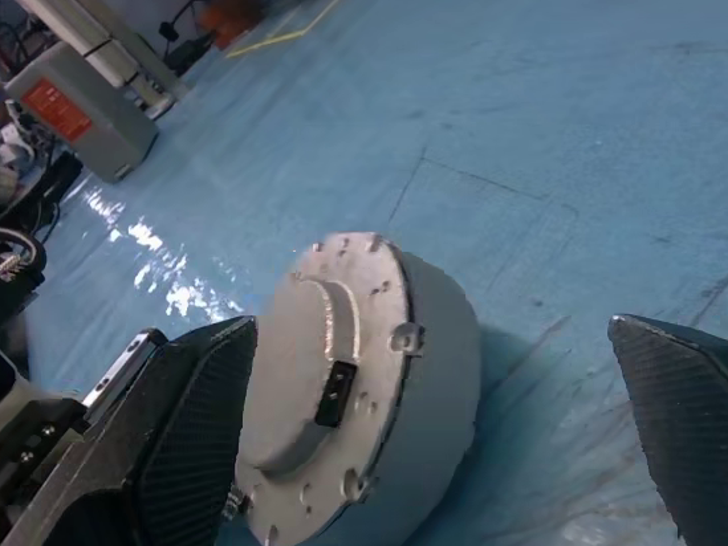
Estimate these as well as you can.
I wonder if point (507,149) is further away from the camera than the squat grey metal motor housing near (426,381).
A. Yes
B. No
A
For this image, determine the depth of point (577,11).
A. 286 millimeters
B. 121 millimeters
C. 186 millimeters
A
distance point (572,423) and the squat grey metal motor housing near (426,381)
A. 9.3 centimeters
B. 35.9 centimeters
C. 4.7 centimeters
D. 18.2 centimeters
C
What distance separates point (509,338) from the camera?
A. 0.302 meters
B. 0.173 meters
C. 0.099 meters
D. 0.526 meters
B
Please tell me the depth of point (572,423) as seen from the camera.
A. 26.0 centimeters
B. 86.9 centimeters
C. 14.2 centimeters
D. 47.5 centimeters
C
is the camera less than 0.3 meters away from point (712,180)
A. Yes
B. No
A
